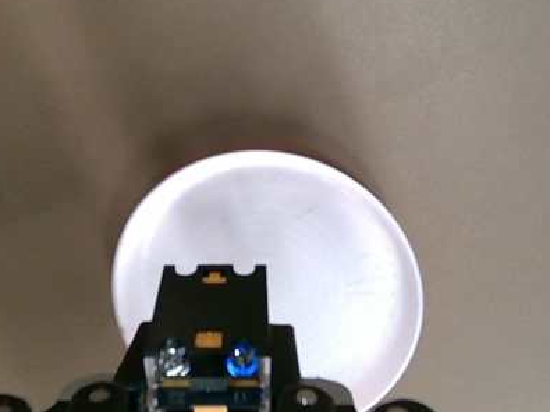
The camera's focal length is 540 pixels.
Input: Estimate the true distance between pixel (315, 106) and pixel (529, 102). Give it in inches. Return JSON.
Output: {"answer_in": 4.6}
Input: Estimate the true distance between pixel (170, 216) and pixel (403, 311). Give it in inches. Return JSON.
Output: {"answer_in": 5.9}
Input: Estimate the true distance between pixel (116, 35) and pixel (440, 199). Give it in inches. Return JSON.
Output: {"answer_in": 8.4}
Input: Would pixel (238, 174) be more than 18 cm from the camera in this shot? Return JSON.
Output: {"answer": true}
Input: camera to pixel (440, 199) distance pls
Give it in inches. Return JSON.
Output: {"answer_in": 12.4}
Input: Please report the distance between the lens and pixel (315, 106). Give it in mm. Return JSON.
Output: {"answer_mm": 308}
